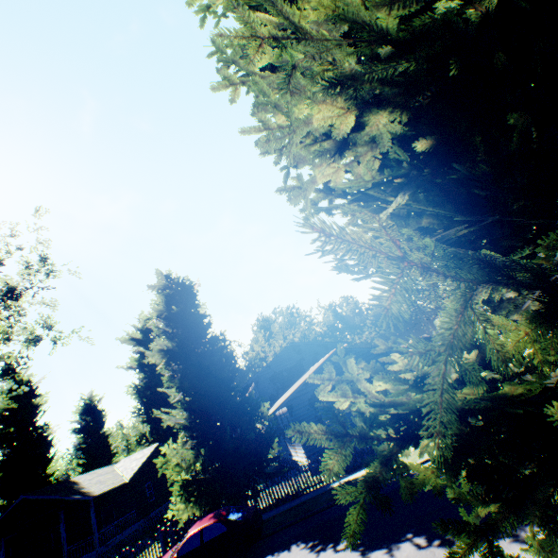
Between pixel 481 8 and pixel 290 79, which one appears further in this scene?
pixel 290 79

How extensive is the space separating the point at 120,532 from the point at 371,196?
35.0 meters

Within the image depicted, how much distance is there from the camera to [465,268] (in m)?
1.48

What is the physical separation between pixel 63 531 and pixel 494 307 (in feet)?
107

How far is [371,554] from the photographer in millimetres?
8477

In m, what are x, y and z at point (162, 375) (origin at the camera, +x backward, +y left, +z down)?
(-42.98, 16.45, 13.61)

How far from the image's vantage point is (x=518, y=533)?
6.75 m

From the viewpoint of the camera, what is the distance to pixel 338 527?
11.0 meters

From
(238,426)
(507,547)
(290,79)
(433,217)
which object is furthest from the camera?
(238,426)

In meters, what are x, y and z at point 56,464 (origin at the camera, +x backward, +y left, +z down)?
(-35.23, 25.78, 21.39)

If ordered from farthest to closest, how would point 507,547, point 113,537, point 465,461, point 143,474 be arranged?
1. point 143,474
2. point 113,537
3. point 507,547
4. point 465,461

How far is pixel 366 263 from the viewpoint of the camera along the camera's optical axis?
14.4ft

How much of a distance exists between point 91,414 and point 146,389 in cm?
1061

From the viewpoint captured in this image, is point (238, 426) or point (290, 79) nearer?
point (290, 79)

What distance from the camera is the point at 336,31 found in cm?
376

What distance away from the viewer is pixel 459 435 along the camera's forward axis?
8.31ft

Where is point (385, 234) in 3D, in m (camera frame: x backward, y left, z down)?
(-1.32, -0.47, -0.19)

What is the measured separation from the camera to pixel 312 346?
1335 inches

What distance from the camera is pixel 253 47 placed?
2.74 metres

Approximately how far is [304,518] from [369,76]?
1611 cm

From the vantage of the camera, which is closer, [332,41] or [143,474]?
[332,41]

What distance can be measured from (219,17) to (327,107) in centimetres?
482

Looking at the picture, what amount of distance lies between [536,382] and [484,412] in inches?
25.0
